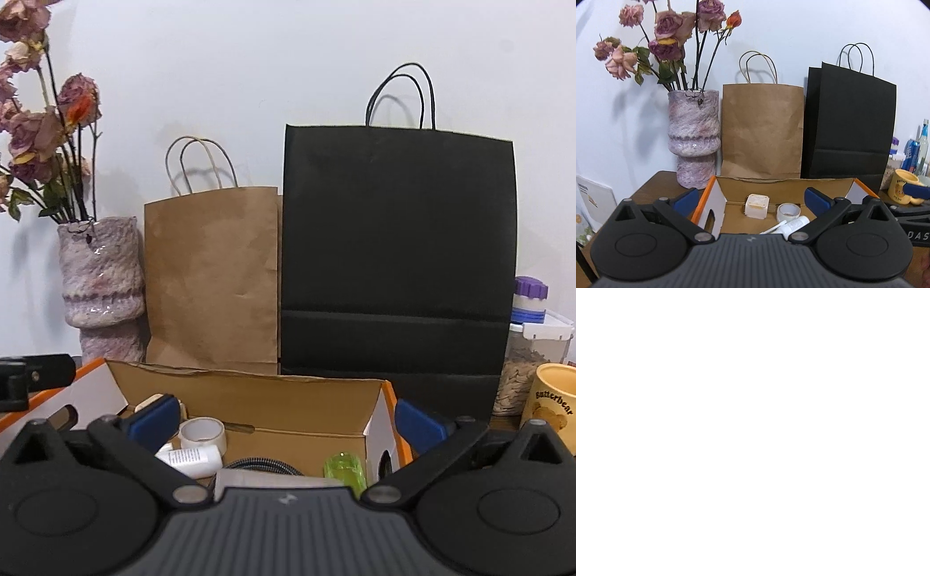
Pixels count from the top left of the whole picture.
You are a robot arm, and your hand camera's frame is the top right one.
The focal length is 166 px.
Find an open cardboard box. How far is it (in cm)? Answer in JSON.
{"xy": [784, 188], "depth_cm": 33.6}
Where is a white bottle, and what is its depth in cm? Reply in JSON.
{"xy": [795, 225], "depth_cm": 25.6}
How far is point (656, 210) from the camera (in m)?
0.076
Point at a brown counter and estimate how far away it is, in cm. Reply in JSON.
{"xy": [651, 188], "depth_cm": 36.4}
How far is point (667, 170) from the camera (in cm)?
49.8
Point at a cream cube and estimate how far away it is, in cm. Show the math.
Location: (756, 206)
Opposite edges: (744, 204), (767, 208)
Size in pixels = √((767 − 744)² + (208 − 204)²) = 23 px
Physical size ≈ 4.4 cm
Distance = focal length × physical size / size in pixels = 166 × 4.4 / 23 = 31.8 cm
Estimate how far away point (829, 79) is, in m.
0.316
